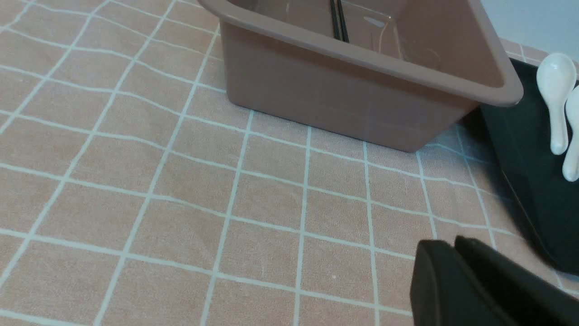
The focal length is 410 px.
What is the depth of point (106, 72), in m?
0.30
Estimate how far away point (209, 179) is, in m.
0.26
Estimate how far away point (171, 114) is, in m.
0.29
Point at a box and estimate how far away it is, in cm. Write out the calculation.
Location: (339, 90)
Endpoints: (225, 76), (517, 76)
Apparent size = 517 - 225 = 292 px
True size ≈ 20.3 cm
Distance = focal length * true size / apparent size = 410 * 20.3 / 292 = 28.5 cm
